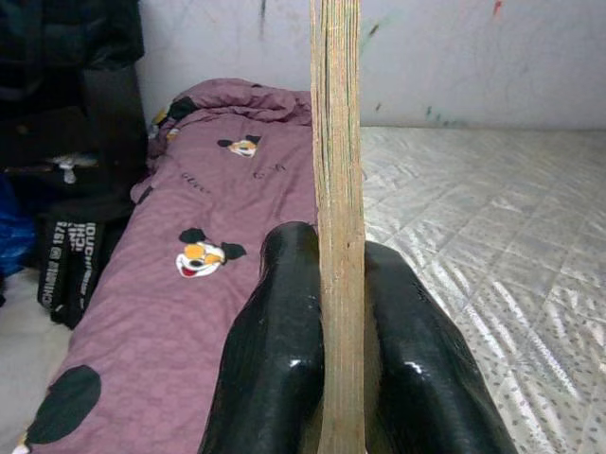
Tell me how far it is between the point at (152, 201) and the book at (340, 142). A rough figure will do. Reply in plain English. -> 83 cm
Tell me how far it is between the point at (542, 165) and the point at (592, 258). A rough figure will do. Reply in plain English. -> 49 cm
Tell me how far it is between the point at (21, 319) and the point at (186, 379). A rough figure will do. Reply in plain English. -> 88 cm
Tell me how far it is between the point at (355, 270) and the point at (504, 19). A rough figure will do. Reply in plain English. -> 151 cm
